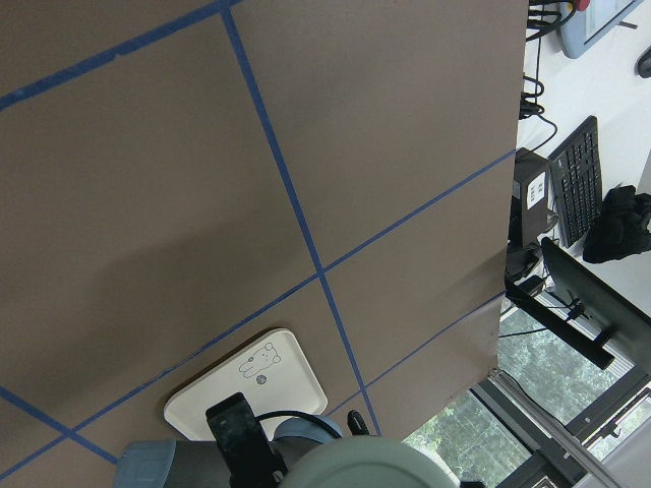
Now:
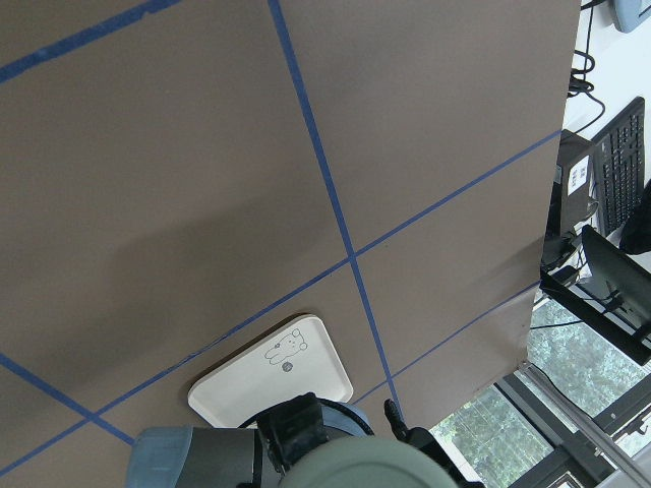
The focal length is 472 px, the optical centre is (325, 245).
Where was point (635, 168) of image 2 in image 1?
[592, 182]
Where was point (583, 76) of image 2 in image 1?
[534, 100]
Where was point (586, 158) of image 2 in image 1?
[542, 174]
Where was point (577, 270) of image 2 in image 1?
[543, 280]
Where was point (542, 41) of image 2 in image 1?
[491, 70]
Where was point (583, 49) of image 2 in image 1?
[533, 75]
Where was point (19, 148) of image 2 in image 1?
out of view
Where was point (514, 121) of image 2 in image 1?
[469, 143]
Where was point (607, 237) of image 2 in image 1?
[569, 248]
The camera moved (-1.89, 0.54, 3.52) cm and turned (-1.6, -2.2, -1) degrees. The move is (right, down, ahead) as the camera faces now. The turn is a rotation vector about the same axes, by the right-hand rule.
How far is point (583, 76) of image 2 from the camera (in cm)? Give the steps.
Same point in image 1: (534, 100)
Lens distortion: small
Without the rotation = (534, 100) rotated by (1.6, 2.2, 1) degrees = (561, 87)
Shift in x = 561 - 583 = -22 px
Pixels from centre = 561 - 325 = 236 px
Depth = (focal length * move right - pixels from centre * move ahead) / shift = (472 * (-1.89) - 236 * 3.52) / (-22) = (-892.08 - 830.72) / (-22) = -1722.8 / (-22) = 78.3 cm
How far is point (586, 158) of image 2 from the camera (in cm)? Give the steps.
Same point in image 1: (542, 174)
Lens distortion: small
Without the rotation = (542, 174) rotated by (1.6, 2.2, 1) degrees = (567, 163)
Shift in x = 567 - 586 = -19 px
Pixels from centre = 567 - 325 = 242 px
Depth = (focal length * move right - pixels from centre * move ahead) / shift = (472 * (-1.89) - 242 * 3.52) / (-19) = (-892.08 - 851.84) / (-19) = -1743.92 / (-19) = 91.8 cm
